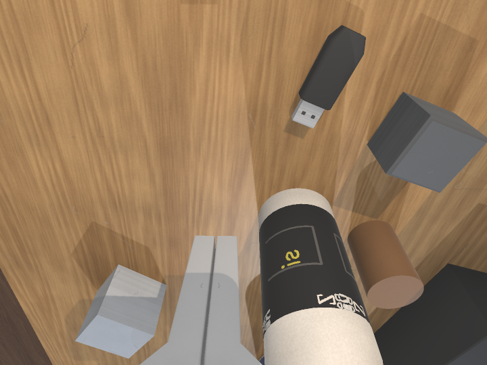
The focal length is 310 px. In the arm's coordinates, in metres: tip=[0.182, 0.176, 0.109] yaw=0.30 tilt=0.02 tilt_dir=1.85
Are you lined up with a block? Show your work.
Block: at (424, 143)
Going straight down, the gripper lands at: (227, 154)
Error right in the picture ≈ 0.087 m
Error up in the picture ≈ 0.025 m
Picture right, in the arm's axes = (cos(yaw), sin(yaw)) = (cos(0.30), sin(0.30)) = (0.955, 0.296)
Picture up, in the arm's axes = (-sin(yaw), cos(yaw)) = (-0.296, 0.955)
Move = error right * picture right + error up * picture up = 0.087 * (0.955, 0.296) + 0.025 * (-0.296, 0.955) = (0.076, 0.050) m
Goal = tip + move = (0.182, 0.176) + (0.076, 0.050) = (0.258, 0.226) m
Distance to move = sqrt(0.076^2 + 0.050^2) = 0.091 m
Lined up (within 0.02 m)? 0.091 >= 0.02, so no
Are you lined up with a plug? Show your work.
Plug: at (329, 74)
Going straight down, the gripper lands at: (227, 154)
Error right in the picture ≈ 0.047 m
Error up in the picture ≈ 0.048 m
Picture right, in the arm's axes = (cos(yaw), sin(yaw)) = (cos(0.30), sin(0.30)) = (0.955, 0.296)
Picture up, in the arm's axes = (-sin(yaw), cos(yaw)) = (-0.296, 0.955)
Move = error right * picture right + error up * picture up = 0.047 * (0.955, 0.296) + 0.048 * (-0.296, 0.955) = (0.031, 0.060) m
Goal = tip + move = (0.182, 0.176) + (0.031, 0.060) = (0.213, 0.236) m
Distance to move = sqrt(0.031^2 + 0.060^2) = 0.068 m
Lined up (within 0.02 m)? 0.068 >= 0.02, so no
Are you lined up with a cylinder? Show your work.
Cylinder: at (383, 265)
Going straight down, the gripper lands at: (227, 154)
Error right in the picture ≈ 0.088 m
Error up in the picture ≈ -0.049 m
Picture right, in the arm's axes = (cos(yaw), sin(yaw)) = (cos(0.30), sin(0.30)) = (0.955, 0.296)
Picture up, in the arm's axes = (-sin(yaw), cos(yaw)) = (-0.296, 0.955)
Move = error right * picture right + error up * picture up = 0.088 * (0.955, 0.296) + (-0.049) * (-0.296, 0.955) = (0.099, -0.021) m
Goal = tip + move = (0.182, 0.176) + (0.099, -0.021) = (0.281, 0.155) m
Distance to move = sqrt(0.099^2 + (-0.021)^2) = 0.101 m
Lined up (within 0.02 m)? 0.101 >= 0.02, so no
